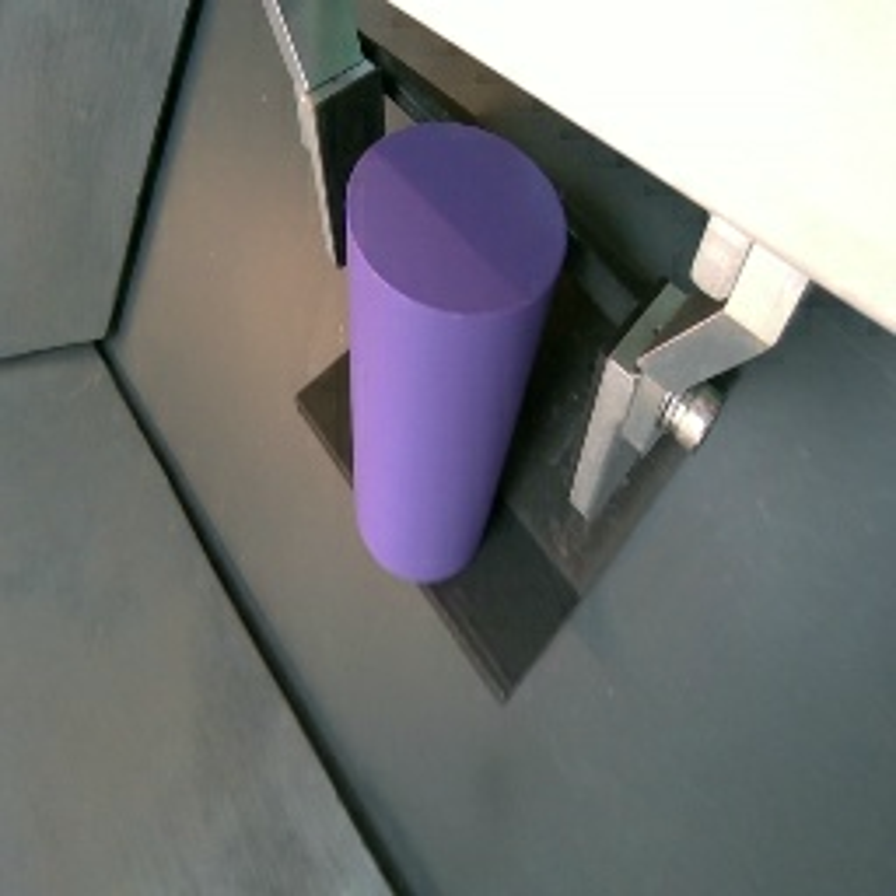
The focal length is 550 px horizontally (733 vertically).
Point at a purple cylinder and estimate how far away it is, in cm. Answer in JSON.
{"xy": [460, 239], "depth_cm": 11.7}
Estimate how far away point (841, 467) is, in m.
0.158
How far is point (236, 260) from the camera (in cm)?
28.6
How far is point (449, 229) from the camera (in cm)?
11.8
